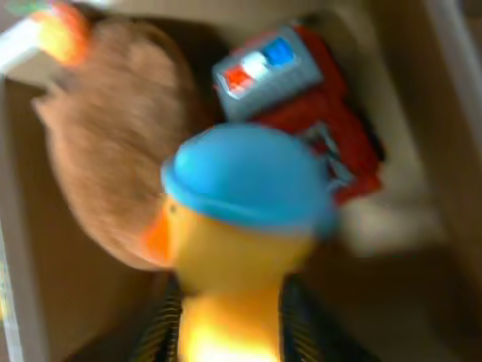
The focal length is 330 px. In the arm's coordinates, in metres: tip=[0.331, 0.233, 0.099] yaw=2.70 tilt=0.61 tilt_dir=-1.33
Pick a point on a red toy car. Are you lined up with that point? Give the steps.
Red toy car: pixel (315, 111)
Where the gripper would land if it went straight down: (225, 299)
Offset right in the image ≈ 0.019 m
Offset up in the image ≈ 0.062 m
Image right, in the arm's axes = (cos(yaw), sin(yaw)) = (cos(2.70), sin(2.70)) = (-0.904, 0.427)
Image up, in the arm's axes = (-sin(yaw), cos(yaw)) = (-0.427, -0.904)
Move = offset right × image right + offset up × image up = 0.019 × (-0.904, 0.427) + 0.062 × (-0.427, -0.904) = (-0.044, -0.048) m
New position = tip + move = (0.331, 0.233) + (-0.044, -0.048) = (0.287, 0.185) m
Distance to move = √((-0.044)² + (-0.048)²) = 0.065 m
Lined up (within 0.02 m)? 0.065 ≥ 0.02, so no
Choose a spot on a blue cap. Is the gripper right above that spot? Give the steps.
Blue cap: pixel (244, 217)
Where the gripper would land if it went straight down: (225, 299)
Offset right in the image ≈ 0.006 m
Offset up in the image ≈ 0.024 m
Image right, in the arm's axes = (cos(yaw), sin(yaw)) = (cos(2.70), sin(2.70)) = (-0.904, 0.427)
Image up, in the arm's axes = (-sin(yaw), cos(yaw)) = (-0.427, -0.904)
Move = offset right × image right + offset up × image up = 0.006 × (-0.904, 0.427) + 0.024 × (-0.427, -0.904) = (-0.016, -0.019) m
New position = tip + move = (0.331, 0.233) + (-0.016, -0.019) = (0.315, 0.214) m
Distance to move = √((-0.016)² + (-0.019)²) = 0.025 m
Lined up (within 0.02 m)? 0.025 ≥ 0.02, so no
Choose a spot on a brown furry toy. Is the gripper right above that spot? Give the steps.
Brown furry toy: pixel (104, 162)
Where the gripper would land if it went straight down: (225, 299)
Offset right in the image ≈ -0.053 m
Offset up in the image ≈ 0.042 m
Image right, in the arm's axes = (cos(yaw), sin(yaw)) = (cos(2.70), sin(2.70)) = (-0.904, 0.427)
Image up, in the arm's axes = (-sin(yaw), cos(yaw)) = (-0.427, -0.904)
Move = offset right × image right + offset up × image up = -0.053 × (-0.904, 0.427) + 0.042 × (-0.427, -0.904) = (0.030, -0.061) m
New position = tip + move = (0.331, 0.233) + (0.030, -0.061) = (0.361, 0.172) m
Distance to move = √(0.030² + (-0.061)²) = 0.068 m
Lined up (within 0.02 m)? 0.068 ≥ 0.02, so no
